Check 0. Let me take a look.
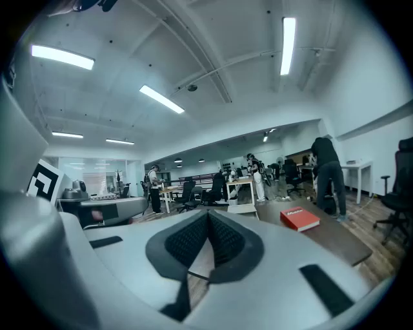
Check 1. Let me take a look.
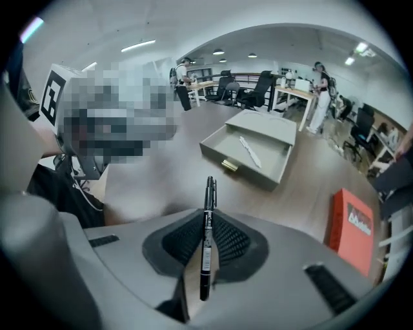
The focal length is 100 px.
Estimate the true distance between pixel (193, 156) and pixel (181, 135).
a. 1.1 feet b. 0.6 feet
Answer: b. 0.6 feet
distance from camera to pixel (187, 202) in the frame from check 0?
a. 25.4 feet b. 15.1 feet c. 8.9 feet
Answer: c. 8.9 feet
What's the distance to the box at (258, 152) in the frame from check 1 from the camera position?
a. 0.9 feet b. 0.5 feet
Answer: a. 0.9 feet
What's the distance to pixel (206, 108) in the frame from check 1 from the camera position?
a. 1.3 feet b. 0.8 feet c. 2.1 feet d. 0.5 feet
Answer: c. 2.1 feet
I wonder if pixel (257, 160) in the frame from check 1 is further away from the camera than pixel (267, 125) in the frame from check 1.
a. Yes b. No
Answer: b. No
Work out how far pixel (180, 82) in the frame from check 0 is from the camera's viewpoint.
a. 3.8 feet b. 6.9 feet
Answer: b. 6.9 feet
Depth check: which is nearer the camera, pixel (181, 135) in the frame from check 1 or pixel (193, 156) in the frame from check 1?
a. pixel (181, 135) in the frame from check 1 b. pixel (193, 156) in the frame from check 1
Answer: b. pixel (193, 156) in the frame from check 1
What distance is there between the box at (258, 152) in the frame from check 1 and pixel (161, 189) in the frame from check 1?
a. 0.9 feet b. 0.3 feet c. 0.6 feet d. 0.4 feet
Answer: a. 0.9 feet
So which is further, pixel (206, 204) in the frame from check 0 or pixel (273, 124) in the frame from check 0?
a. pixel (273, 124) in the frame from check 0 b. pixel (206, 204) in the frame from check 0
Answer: b. pixel (206, 204) in the frame from check 0
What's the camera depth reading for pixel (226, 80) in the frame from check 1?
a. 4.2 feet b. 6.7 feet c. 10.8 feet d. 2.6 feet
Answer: b. 6.7 feet
